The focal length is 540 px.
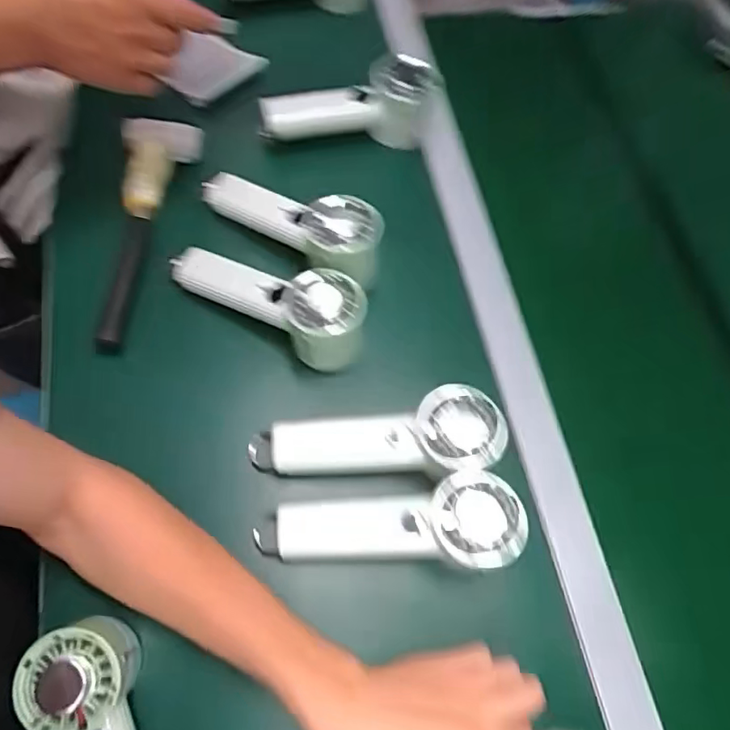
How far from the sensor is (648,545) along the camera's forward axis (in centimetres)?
68.4

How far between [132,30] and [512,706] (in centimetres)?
52.4

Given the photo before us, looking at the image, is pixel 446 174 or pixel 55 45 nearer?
pixel 55 45

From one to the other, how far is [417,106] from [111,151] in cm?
36.4

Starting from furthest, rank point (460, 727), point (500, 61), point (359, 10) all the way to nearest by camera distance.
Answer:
point (500, 61) > point (359, 10) > point (460, 727)

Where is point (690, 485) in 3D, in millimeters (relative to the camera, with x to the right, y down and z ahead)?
(376, 143, 662)

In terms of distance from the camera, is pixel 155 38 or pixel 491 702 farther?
pixel 155 38

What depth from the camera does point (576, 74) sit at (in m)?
0.843

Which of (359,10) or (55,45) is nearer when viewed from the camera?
(55,45)

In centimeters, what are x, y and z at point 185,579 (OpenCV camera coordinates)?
(-11.6, 13.8, 33.0)

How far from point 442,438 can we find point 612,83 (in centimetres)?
68.5

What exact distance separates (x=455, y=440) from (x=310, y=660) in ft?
0.600

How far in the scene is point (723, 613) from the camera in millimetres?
647

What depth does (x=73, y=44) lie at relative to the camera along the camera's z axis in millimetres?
375

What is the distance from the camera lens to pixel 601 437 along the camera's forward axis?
687 mm

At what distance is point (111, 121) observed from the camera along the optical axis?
0.624 m

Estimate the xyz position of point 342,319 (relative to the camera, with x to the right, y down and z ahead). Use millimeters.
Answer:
(-20, -35, 436)

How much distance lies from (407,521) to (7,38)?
419 mm

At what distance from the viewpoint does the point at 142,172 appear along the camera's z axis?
515 millimetres

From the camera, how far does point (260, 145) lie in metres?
0.578

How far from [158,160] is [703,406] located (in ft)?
2.083

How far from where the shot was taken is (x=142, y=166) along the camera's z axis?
1.685 ft

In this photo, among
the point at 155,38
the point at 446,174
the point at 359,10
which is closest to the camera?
the point at 155,38
